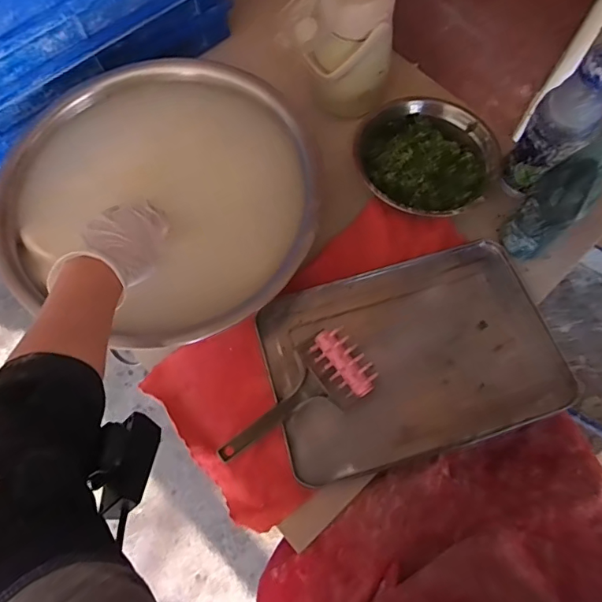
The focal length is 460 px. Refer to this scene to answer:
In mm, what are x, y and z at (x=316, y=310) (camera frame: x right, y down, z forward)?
(20, 12, 588)

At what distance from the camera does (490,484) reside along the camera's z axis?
56.6cm

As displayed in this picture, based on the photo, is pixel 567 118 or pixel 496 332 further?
pixel 496 332

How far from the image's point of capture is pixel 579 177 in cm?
48.4

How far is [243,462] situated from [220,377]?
0.356ft

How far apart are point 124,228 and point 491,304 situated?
44.6 centimetres

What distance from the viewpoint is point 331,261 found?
0.614m

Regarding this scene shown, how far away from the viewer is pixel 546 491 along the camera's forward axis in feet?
1.808

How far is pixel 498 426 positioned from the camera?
52.9 cm

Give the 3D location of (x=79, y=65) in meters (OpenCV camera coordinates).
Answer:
(-0.299, -0.319, 0.619)

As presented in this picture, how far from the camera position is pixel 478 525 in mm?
519

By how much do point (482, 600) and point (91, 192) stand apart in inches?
23.59

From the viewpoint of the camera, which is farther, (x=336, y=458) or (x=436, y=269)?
(x=436, y=269)

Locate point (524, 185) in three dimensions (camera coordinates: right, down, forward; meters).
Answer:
(0.300, -0.155, 0.616)

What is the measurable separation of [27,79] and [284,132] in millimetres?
341

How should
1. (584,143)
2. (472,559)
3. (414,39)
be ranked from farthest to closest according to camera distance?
1. (414,39)
2. (584,143)
3. (472,559)

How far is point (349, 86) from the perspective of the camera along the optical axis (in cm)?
63.1

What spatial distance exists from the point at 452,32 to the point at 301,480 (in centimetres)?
130.4

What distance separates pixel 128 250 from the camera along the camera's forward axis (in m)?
0.453

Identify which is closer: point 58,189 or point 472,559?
point 472,559

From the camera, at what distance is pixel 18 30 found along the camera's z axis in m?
0.545

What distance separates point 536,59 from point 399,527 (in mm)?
1238

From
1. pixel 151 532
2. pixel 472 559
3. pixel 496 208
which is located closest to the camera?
pixel 472 559
